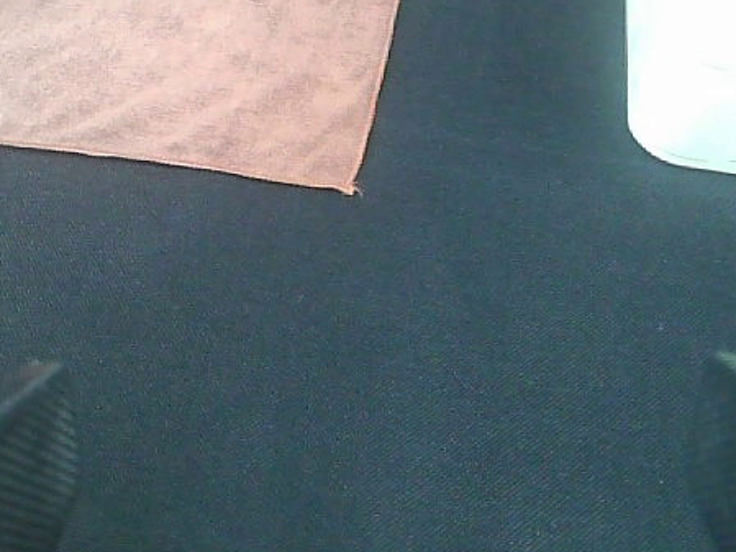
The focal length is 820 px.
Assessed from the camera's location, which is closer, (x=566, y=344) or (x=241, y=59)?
(x=566, y=344)

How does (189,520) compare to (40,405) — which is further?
(189,520)

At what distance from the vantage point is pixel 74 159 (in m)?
0.47

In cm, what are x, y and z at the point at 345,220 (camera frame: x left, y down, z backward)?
(1.3, -3.1, -44.8)

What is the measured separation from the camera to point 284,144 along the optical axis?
47.9cm

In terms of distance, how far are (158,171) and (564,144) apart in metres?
0.24

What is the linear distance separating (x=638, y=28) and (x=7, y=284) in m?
0.38

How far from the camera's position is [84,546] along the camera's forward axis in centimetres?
34.9

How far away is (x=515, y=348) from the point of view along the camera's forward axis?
40.5 cm

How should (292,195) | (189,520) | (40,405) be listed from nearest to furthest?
(40,405)
(189,520)
(292,195)

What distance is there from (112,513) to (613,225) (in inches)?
11.33

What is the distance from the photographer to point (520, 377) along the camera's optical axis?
396 millimetres

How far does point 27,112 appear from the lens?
0.49 meters

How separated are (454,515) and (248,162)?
22.6cm

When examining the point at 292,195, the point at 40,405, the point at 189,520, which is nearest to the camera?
the point at 40,405

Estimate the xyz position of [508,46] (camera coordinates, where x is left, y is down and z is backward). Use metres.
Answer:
(-0.094, -0.153, -0.534)

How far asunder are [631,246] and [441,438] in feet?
0.51

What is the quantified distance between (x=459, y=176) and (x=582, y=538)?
0.20m

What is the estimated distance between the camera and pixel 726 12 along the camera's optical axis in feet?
1.22

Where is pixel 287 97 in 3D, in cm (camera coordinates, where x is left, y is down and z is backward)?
(5.0, -11.1, -50.1)

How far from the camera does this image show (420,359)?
1.312 ft

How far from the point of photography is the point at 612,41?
0.54 metres
